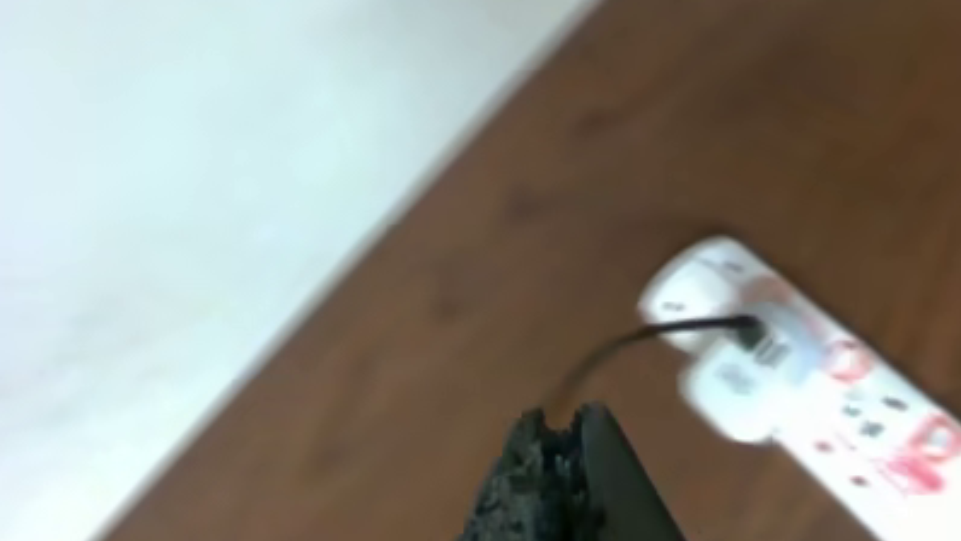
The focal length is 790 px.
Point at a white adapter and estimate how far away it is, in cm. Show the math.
Position in the image: (790, 387)
Edges: (835, 497), (920, 391)
Size in pixels = sqrt((920 - 835)^2 + (497 - 391)^2) = 136 px
Real size ≈ 6.8 cm
Distance from the camera = focal length * real size / size in pixels = 790 * 6.8 / 136 = 39.5 cm
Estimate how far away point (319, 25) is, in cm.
46.9
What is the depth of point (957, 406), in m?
0.400
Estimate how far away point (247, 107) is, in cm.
47.2
